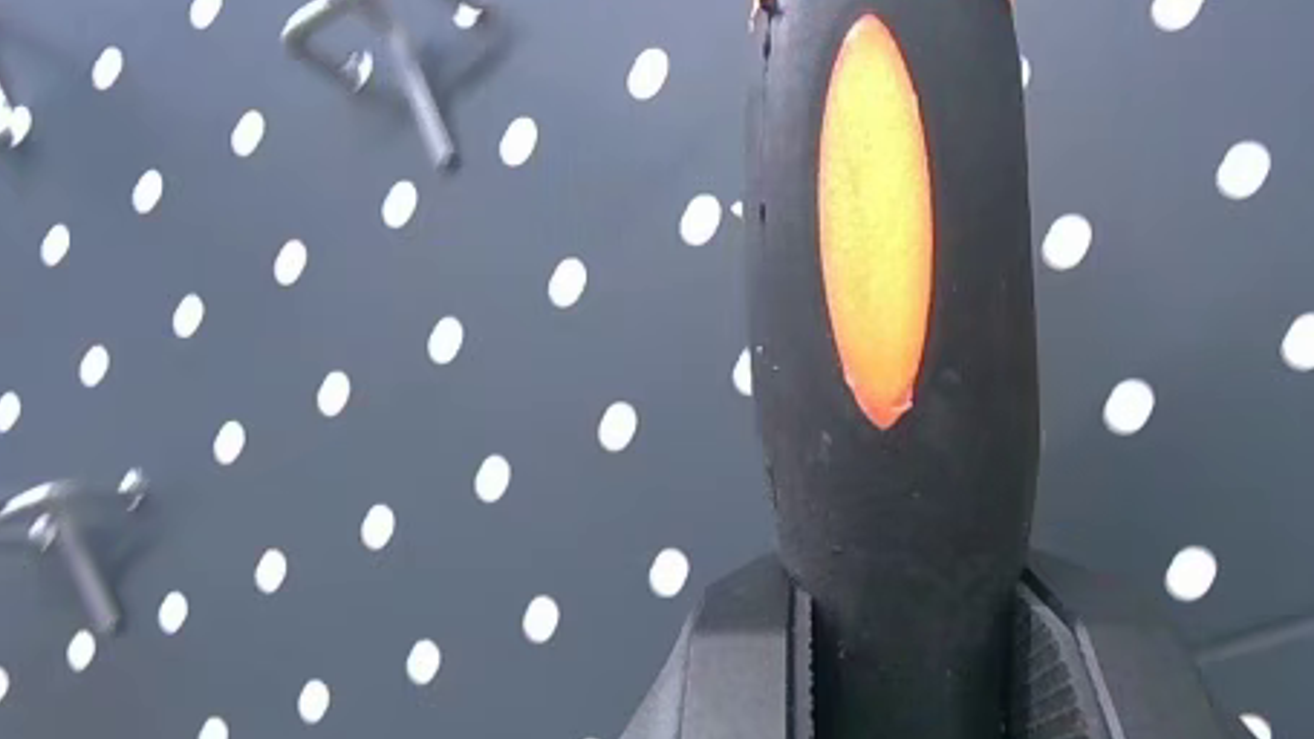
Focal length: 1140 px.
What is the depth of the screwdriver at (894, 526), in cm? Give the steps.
Actual size ≈ 1.9 cm
Edge pixels: (778, 532), (1029, 521)
Size in the image = √((1029 - 778)² + (532 - 521)²) = 251 px
Distance from the camera = focal length · actual size / size in the image = 1140 · 1.9 / 251 = 8.6 cm
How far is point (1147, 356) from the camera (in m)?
0.151
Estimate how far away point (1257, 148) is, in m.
0.146
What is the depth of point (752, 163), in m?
0.090
